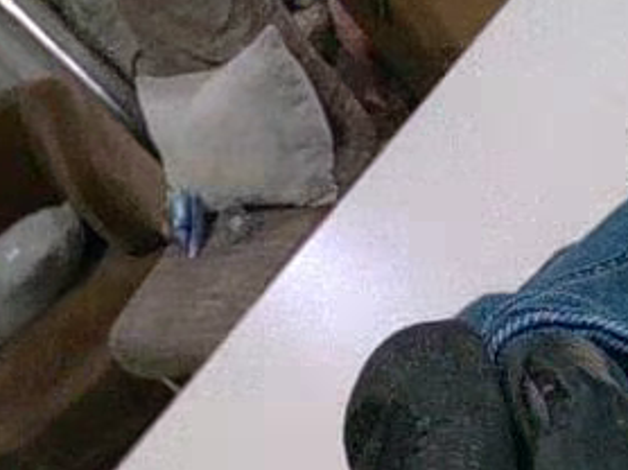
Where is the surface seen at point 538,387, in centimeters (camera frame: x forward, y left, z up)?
(7.9, -2.0, -1.4)

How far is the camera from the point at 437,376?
79 millimetres

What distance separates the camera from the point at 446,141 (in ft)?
1.89

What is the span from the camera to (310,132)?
126.4cm

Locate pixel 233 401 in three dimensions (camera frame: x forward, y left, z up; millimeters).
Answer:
(549, 47, -100)

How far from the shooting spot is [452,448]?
2.67 inches

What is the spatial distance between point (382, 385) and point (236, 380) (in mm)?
491

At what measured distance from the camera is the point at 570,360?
82 mm

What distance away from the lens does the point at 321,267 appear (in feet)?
1.90

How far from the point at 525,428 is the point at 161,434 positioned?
0.53 metres

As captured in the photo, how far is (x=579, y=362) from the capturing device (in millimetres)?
82

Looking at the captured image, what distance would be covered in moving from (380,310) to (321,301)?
6.0 centimetres

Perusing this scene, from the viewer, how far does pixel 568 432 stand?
2.78 inches

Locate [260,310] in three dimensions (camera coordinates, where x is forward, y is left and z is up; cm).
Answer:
(60.2, 3.4, -5.0)

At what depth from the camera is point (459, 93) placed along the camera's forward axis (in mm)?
603
